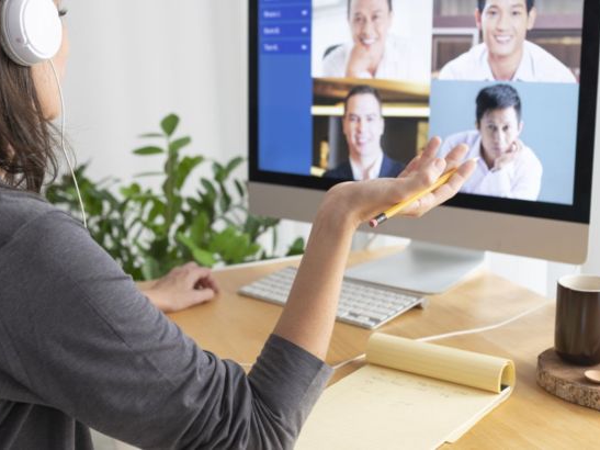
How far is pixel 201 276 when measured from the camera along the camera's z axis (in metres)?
1.34

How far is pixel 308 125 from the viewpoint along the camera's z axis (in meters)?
1.39

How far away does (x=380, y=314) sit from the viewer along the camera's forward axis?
120 centimetres

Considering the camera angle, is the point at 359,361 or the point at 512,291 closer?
the point at 359,361

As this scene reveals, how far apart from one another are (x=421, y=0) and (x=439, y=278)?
422mm

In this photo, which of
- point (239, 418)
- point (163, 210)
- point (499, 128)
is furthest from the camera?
point (163, 210)

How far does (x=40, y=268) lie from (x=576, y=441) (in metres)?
0.53

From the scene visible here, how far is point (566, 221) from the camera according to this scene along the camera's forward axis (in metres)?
1.16

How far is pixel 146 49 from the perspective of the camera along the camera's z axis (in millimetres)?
2651

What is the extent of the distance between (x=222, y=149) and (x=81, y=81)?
0.51 metres

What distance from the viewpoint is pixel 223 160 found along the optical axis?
111 inches

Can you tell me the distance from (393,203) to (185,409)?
0.92 ft

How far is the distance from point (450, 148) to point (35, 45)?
2.14 feet

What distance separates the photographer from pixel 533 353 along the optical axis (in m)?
1.08

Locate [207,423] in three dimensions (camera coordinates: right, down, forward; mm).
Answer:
(-76, 164, 714)

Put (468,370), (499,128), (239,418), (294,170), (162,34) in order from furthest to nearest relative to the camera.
1. (162,34)
2. (294,170)
3. (499,128)
4. (468,370)
5. (239,418)

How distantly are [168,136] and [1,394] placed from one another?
1.29 m

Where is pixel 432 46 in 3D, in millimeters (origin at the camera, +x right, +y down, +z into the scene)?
(188, -252, 1233)

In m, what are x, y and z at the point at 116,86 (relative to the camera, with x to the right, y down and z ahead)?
(-0.56, -0.42, 2.62)

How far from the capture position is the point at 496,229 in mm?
1231

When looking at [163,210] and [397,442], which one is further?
[163,210]

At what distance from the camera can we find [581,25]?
1.10 meters

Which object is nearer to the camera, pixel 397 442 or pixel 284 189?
pixel 397 442
